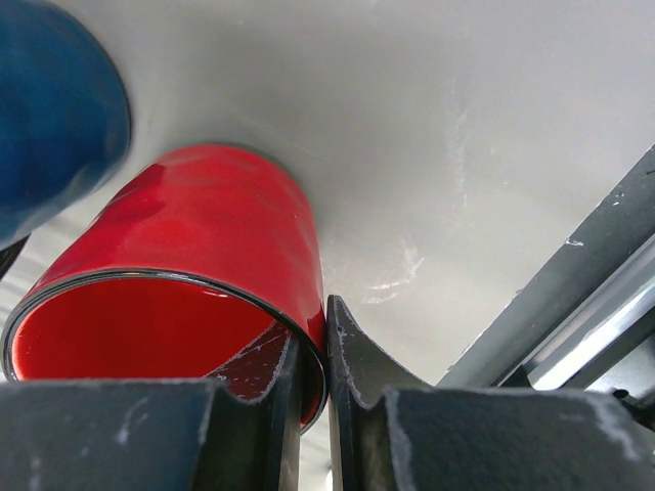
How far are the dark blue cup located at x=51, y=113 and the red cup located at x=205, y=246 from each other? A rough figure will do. 8 cm
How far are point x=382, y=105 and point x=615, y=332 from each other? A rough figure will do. 15 cm
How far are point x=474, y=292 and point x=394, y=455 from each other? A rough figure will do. 17 cm
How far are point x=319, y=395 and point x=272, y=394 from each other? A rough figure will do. 5 cm
